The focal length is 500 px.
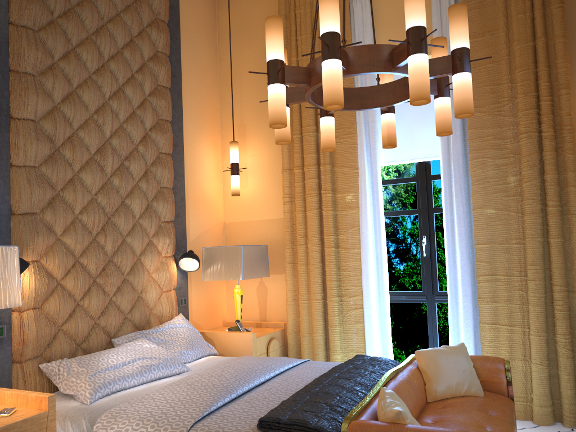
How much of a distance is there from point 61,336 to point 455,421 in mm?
2434

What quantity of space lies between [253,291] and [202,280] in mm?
729

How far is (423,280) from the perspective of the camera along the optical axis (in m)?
4.51

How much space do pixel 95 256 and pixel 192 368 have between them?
3.48ft

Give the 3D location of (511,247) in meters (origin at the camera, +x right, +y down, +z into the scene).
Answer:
(1.73, 0.16, 3.86)

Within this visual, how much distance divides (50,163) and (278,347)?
8.07 ft

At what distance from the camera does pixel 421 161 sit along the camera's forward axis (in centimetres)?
454

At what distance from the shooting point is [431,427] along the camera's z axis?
2.00m

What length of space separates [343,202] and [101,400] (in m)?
2.52

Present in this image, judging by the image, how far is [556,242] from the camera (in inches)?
144

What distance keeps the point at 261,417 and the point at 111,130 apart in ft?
7.83

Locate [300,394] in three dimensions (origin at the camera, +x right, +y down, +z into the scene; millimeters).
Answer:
(66, 873, 2590)

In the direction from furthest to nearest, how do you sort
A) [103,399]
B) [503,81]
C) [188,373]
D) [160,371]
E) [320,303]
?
1. [320,303]
2. [503,81]
3. [188,373]
4. [160,371]
5. [103,399]

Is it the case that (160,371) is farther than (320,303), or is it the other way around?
(320,303)

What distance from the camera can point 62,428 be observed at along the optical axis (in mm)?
2677

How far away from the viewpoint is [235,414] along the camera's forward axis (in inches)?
97.9

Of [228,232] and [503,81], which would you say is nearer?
[503,81]

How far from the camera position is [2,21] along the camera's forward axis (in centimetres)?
301

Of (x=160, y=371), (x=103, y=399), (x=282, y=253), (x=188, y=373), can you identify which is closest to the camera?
(x=103, y=399)

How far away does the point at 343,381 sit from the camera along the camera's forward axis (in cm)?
278

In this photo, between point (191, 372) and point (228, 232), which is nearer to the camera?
point (191, 372)

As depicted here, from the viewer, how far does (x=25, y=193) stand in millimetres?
3024

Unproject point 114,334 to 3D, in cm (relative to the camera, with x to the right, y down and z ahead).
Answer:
(-127, 79, 364)
